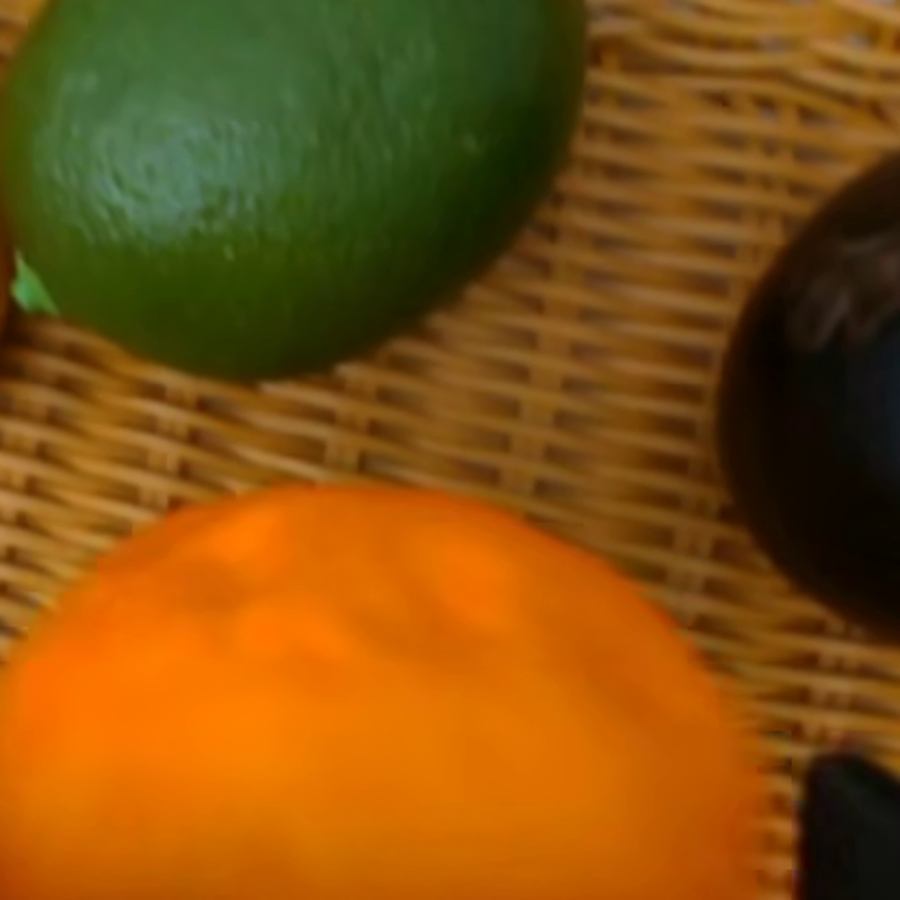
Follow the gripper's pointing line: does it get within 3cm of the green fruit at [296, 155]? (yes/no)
No
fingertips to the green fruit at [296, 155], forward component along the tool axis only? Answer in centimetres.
5.8cm
